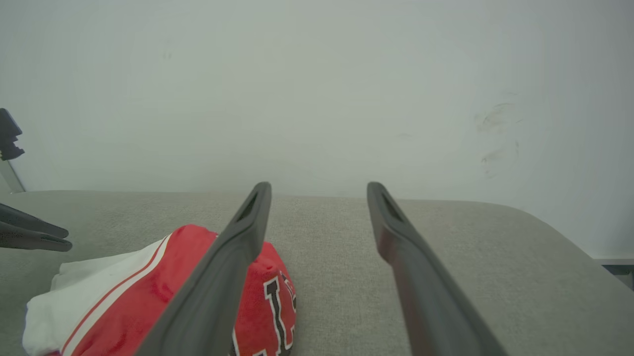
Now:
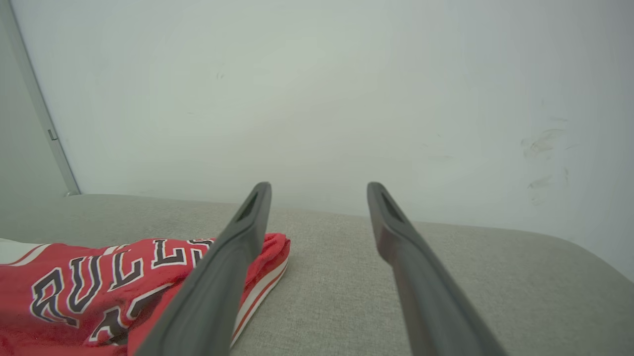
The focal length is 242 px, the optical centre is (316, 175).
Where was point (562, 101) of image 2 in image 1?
[512, 75]
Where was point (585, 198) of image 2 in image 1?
[535, 168]
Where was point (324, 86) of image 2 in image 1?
[280, 65]
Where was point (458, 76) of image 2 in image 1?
[414, 52]
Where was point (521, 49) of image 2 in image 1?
[473, 23]
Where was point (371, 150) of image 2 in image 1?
[332, 130]
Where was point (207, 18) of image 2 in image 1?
out of view
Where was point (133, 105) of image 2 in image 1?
[74, 91]
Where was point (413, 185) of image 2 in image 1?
[375, 164]
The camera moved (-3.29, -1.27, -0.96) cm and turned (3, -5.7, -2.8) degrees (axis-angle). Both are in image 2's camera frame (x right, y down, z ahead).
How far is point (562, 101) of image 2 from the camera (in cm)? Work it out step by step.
Same point in image 1: (512, 75)
Lens distortion: too large to triangulate
Depth by eye: about 46.3 cm
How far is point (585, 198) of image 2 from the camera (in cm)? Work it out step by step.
Same point in image 1: (535, 168)
Lens distortion: too large to triangulate
Depth by eye: about 51.7 cm
